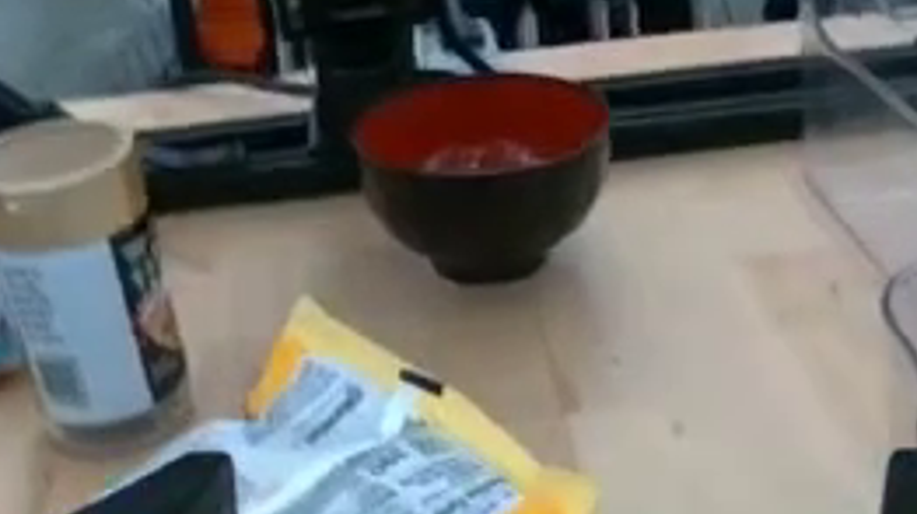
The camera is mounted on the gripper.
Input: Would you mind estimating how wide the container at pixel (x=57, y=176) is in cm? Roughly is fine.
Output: 5 cm
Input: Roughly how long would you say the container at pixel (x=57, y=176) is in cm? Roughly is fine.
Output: 12 cm
